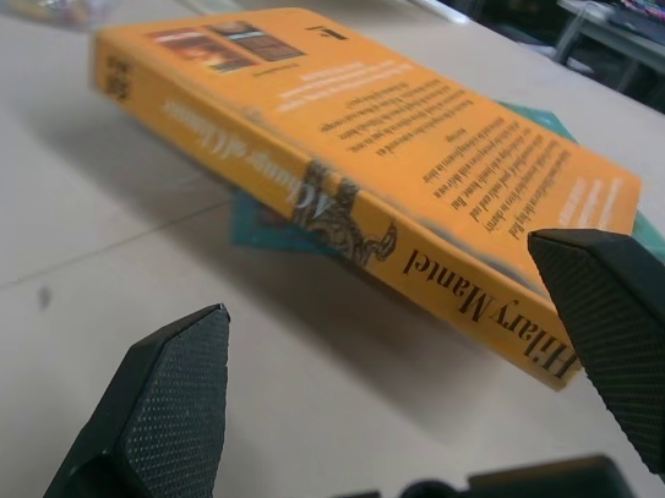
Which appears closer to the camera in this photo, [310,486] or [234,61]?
[310,486]

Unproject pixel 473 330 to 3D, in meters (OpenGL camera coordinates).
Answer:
(0.048, -0.028, -0.163)

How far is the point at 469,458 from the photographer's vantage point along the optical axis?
173 millimetres

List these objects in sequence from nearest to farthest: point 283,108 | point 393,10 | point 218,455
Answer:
point 218,455
point 283,108
point 393,10

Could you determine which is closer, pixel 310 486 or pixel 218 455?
pixel 218 455

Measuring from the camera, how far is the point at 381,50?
30.2cm

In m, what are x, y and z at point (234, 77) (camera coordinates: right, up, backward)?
(-0.043, 0.076, -0.214)

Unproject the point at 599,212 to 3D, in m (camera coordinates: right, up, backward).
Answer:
(0.118, 0.016, -0.213)

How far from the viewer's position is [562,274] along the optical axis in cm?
9.2

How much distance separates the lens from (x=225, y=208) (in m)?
0.243

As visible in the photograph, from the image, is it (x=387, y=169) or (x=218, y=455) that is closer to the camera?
(x=218, y=455)

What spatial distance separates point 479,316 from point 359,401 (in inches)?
2.15

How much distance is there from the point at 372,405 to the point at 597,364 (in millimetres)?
105

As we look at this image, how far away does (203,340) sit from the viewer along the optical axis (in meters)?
0.094

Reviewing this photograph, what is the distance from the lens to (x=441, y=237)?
0.160 meters

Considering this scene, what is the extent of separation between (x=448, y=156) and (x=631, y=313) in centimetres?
15.3

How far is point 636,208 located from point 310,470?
19.1 cm

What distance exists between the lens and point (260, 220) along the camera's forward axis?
8.71 inches

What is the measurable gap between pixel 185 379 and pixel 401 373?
12.5 cm

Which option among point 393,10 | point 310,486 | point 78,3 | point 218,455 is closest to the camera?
point 218,455

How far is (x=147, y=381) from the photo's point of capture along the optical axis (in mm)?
72

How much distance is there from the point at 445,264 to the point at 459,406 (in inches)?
2.58

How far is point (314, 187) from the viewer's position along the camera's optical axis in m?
0.177
